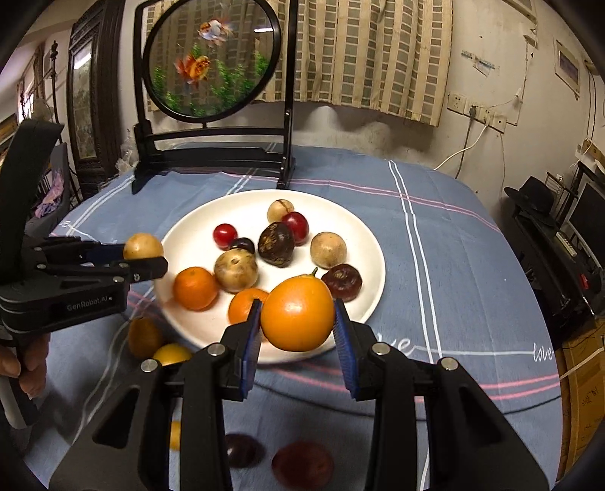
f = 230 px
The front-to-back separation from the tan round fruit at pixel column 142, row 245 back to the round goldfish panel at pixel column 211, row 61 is 145 millimetres.
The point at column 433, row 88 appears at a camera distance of 611 millimetres.
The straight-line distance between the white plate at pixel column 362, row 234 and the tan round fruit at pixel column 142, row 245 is 238 millimetres.
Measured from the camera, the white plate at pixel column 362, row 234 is 279 millimetres away.
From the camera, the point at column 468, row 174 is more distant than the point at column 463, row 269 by 605 millimetres.
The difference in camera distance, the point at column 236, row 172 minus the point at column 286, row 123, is 96 millimetres.
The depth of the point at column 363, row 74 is 687 millimetres.
